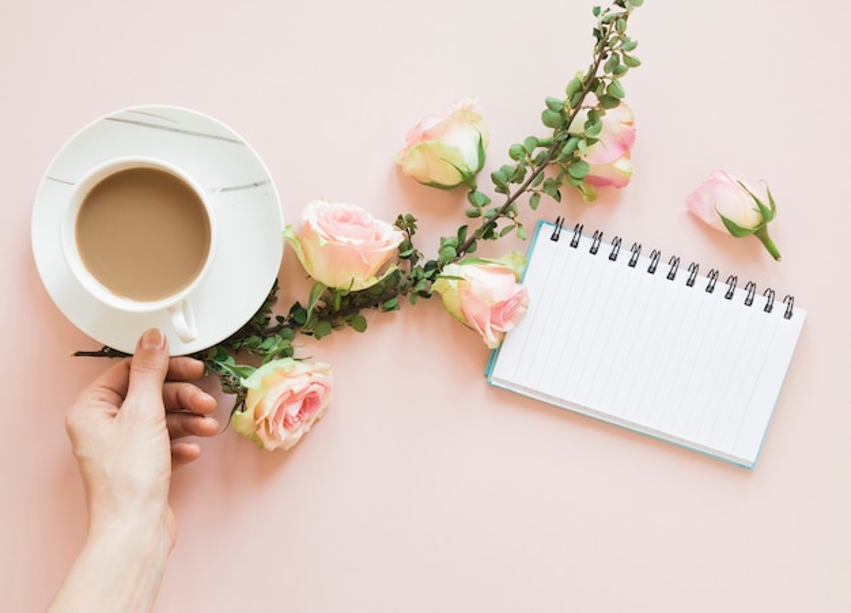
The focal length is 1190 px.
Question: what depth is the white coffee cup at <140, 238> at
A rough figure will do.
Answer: Roughly 65 centimetres.

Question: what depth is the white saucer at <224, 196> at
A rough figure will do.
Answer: Roughly 68 centimetres.

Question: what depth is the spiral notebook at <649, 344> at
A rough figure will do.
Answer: Roughly 73 centimetres.

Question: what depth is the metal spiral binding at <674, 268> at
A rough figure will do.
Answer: Roughly 73 centimetres.

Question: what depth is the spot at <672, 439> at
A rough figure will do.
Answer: Roughly 74 centimetres.

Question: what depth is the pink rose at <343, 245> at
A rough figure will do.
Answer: Roughly 65 centimetres.

